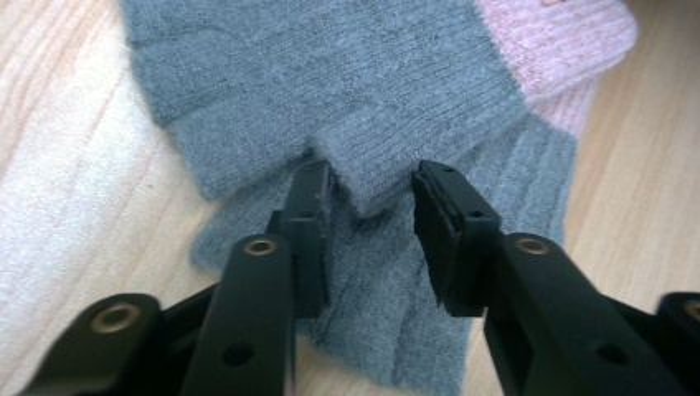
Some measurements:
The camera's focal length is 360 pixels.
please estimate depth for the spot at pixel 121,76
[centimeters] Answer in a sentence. The distance between the camera and the spot at pixel 121,76 comes out to 10.6cm.
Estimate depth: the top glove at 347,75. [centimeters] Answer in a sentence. The top glove at 347,75 is at a depth of 10.4cm.
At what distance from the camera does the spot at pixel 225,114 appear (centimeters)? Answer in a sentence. From the lens, the spot at pixel 225,114 is about 9.4cm away.
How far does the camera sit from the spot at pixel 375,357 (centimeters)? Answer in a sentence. The distance between the camera and the spot at pixel 375,357 comes out to 10.8cm.
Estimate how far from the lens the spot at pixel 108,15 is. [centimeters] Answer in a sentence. The spot at pixel 108,15 sits 10.8cm from the camera.
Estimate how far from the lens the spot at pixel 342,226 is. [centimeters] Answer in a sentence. The camera is separated from the spot at pixel 342,226 by 9.9cm.
